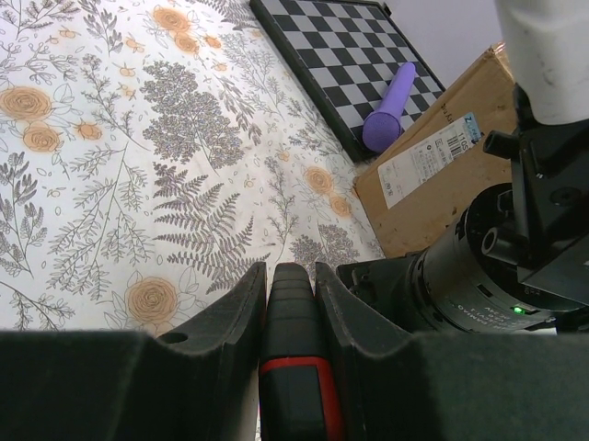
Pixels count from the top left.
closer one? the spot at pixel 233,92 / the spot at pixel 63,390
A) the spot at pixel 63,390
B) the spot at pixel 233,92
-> A
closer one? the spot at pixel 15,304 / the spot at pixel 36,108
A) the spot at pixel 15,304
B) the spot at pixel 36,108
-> A
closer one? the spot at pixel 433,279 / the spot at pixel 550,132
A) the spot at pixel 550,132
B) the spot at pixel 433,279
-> A
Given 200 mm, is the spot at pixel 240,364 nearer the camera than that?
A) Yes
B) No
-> A
